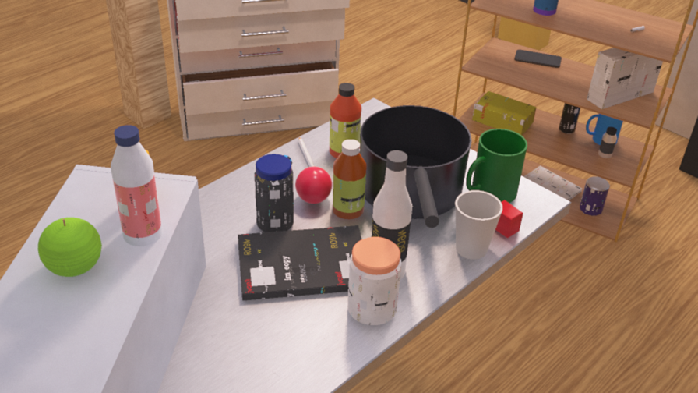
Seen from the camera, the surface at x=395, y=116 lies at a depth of 1.53 meters.
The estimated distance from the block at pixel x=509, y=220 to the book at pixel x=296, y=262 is 0.37 meters.
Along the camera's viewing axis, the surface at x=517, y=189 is 1.49 meters out.
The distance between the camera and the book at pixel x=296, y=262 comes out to 1.32 meters.
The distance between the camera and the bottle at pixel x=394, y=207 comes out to 1.22 meters.
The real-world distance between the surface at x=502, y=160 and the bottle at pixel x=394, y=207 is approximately 0.29 meters.
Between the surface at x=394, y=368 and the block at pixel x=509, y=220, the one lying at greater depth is the surface at x=394, y=368.
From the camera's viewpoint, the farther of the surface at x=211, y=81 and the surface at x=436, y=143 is the surface at x=211, y=81.
